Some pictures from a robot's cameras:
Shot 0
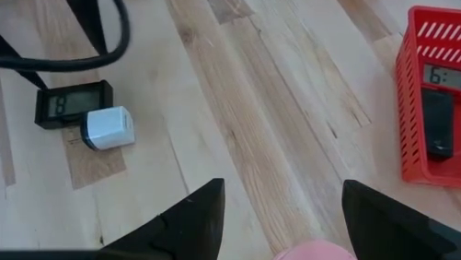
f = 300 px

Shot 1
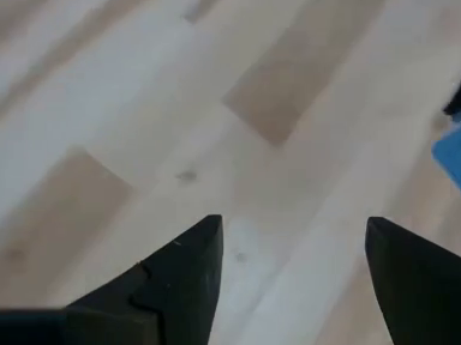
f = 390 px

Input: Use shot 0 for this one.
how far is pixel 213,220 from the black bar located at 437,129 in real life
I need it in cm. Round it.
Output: A straight line from the black bar located at 437,129 to pixel 213,220 would be 24 centimetres long.
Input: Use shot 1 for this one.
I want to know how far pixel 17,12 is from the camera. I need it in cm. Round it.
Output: From the look of it, pixel 17,12 is 21 centimetres from the camera.
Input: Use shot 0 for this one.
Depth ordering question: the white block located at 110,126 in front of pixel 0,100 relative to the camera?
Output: yes
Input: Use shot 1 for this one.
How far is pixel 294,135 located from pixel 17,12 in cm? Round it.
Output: The distance of pixel 294,135 from pixel 17,12 is about 17 centimetres.
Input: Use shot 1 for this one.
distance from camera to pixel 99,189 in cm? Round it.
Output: The camera is separated from pixel 99,189 by 21 centimetres.
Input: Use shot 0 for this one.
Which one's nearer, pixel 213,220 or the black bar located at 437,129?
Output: Out of pixel 213,220 and the black bar located at 437,129, closest to the camera is pixel 213,220.
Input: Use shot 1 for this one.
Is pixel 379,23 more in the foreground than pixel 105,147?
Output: no
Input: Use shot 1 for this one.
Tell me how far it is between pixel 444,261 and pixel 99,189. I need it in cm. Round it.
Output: From pixel 444,261 to pixel 99,189 it is 17 centimetres.
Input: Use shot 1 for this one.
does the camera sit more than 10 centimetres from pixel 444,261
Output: no
